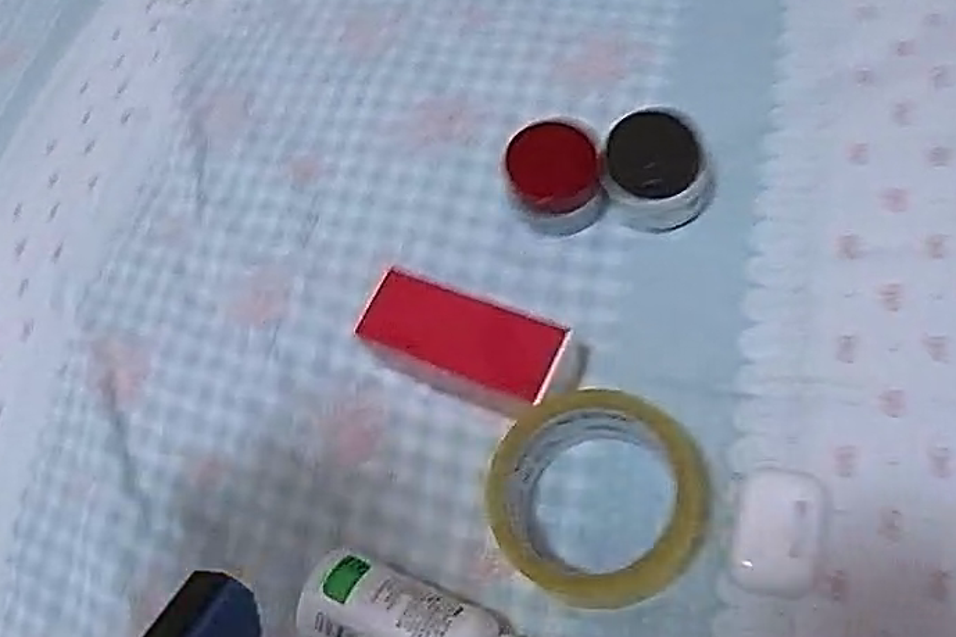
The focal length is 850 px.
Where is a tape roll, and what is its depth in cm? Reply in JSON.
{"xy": [600, 498], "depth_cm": 40.4}
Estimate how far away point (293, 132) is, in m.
0.531
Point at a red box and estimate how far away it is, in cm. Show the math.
Location: (468, 349)
Edge pixels: (454, 383), (483, 299)
Size in the image = sqrt((483 - 454)^2 + (383 - 299)^2) = 89 px
True size: about 4.5 cm
Depth = focal length * true size / size in the image = 850 * 4.5 / 89 = 43.0 cm
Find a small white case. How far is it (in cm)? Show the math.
Location: (777, 536)
Edge pixels: (771, 594), (786, 472)
Size in the image = sqrt((786 - 771)^2 + (594 - 472)^2) = 123 px
True size: about 5.8 cm
Depth = focal length * true size / size in the image = 850 * 5.8 / 123 = 40.1 cm
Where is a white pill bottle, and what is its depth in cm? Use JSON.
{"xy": [419, 633], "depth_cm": 34.8}
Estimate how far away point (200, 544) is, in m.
0.411
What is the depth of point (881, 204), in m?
0.456
